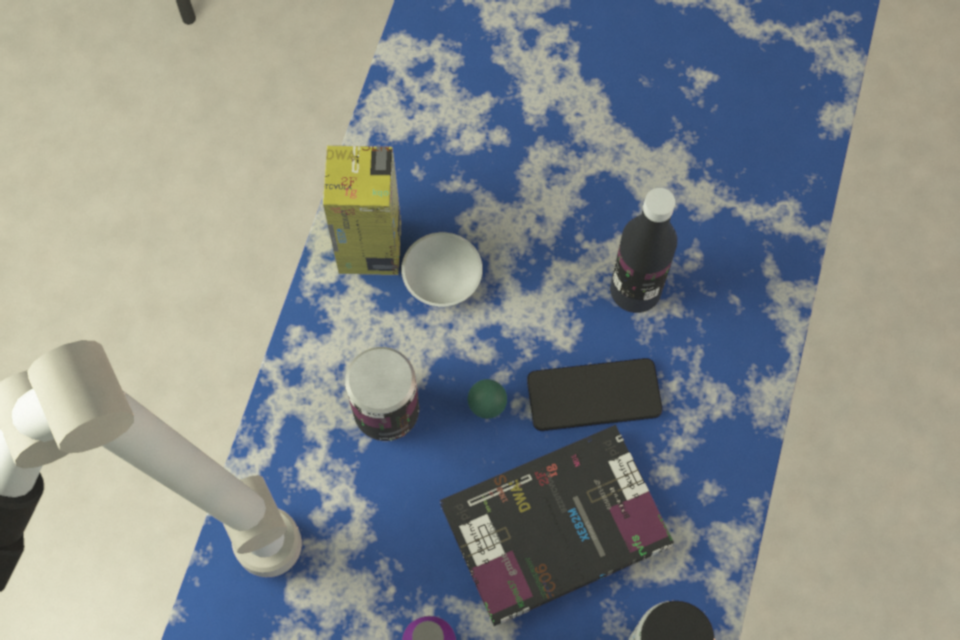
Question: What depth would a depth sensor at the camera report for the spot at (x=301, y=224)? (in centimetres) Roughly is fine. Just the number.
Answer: 267

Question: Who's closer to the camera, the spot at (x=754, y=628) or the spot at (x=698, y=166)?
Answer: spot at (x=698, y=166)

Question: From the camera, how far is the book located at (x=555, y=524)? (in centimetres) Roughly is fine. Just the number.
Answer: 153

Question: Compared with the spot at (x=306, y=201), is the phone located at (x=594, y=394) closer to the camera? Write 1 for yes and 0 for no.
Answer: 1

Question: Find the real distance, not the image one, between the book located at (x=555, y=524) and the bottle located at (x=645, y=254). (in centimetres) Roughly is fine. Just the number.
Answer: 30

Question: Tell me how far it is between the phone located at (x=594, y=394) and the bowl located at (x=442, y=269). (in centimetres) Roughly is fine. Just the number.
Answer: 23

